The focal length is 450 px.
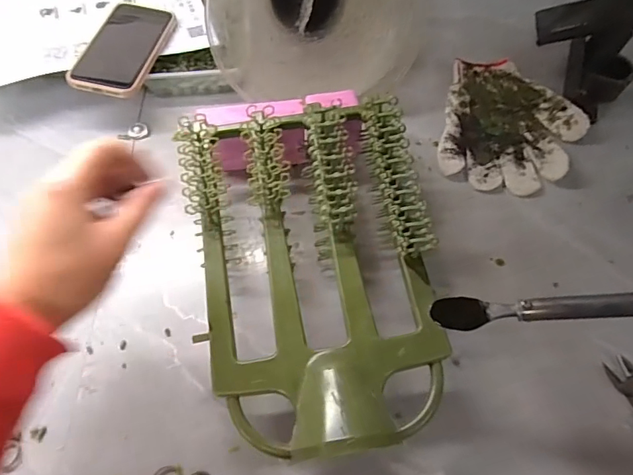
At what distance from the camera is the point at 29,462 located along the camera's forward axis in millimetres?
354

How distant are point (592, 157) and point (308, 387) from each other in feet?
1.35

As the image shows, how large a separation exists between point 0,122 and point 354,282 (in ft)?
1.59

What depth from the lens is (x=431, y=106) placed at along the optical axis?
54.6 cm

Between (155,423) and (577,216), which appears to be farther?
(577,216)

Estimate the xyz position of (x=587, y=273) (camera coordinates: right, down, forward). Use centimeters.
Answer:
(25.3, 3.3, 43.9)

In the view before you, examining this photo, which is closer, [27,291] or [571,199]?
[27,291]

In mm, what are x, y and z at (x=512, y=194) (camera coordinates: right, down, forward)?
(206, -45, 486)

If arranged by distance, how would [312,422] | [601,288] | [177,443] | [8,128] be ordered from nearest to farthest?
1. [312,422]
2. [177,443]
3. [601,288]
4. [8,128]

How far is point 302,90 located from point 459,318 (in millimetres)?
327

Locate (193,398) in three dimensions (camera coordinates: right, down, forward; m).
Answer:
(-0.103, 0.135, 0.379)

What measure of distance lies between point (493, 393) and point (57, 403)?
36.4cm

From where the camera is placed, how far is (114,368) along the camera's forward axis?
0.39m

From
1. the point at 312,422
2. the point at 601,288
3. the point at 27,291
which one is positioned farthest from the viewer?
the point at 601,288

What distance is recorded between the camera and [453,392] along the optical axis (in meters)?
0.39

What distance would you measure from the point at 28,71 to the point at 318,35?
1.141ft

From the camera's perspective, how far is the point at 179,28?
55.9cm

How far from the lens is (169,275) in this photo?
437mm

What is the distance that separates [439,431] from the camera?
0.37 metres

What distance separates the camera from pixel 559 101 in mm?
537

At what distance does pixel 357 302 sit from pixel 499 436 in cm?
15.3

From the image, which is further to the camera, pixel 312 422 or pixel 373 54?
pixel 373 54

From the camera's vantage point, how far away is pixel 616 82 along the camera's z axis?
1.703 ft
